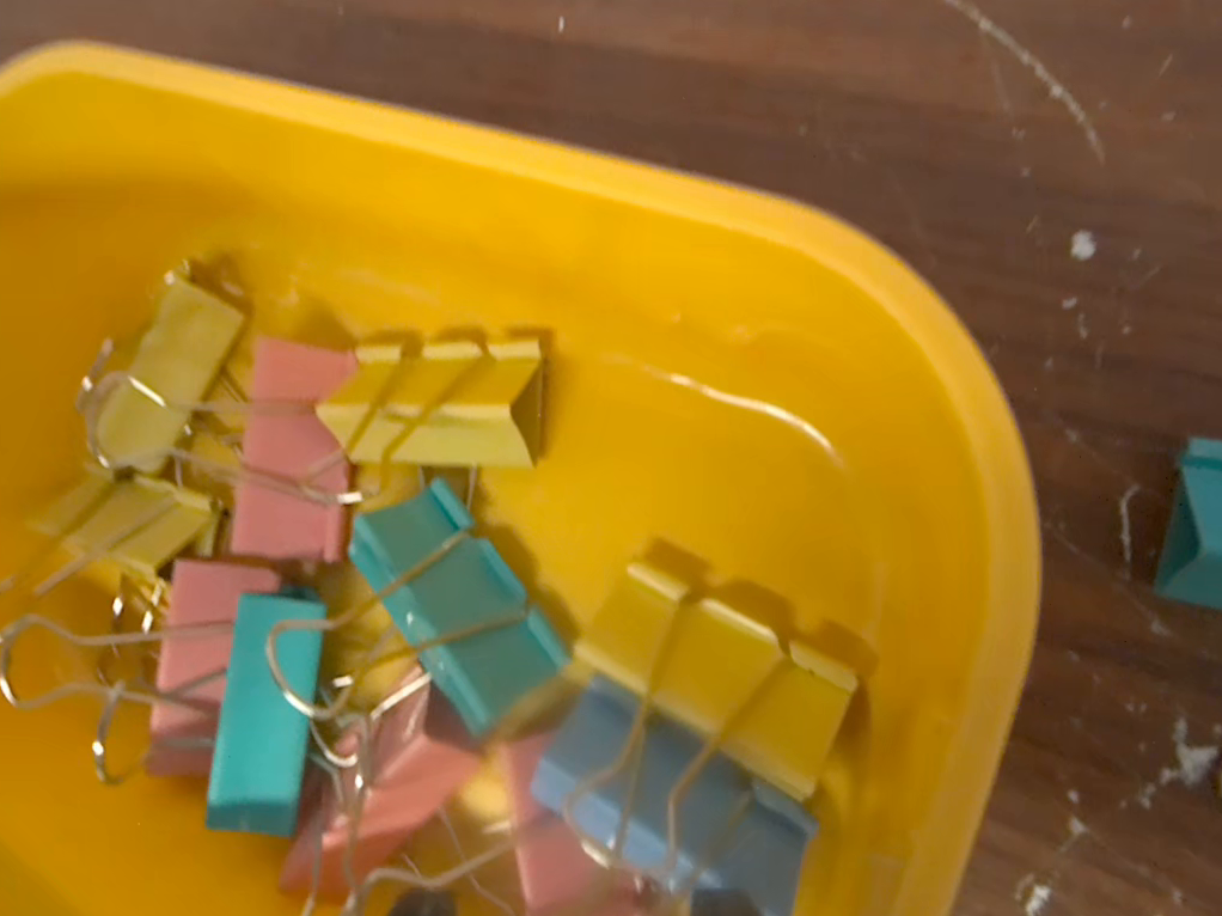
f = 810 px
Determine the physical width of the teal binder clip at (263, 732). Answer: 20 millimetres.
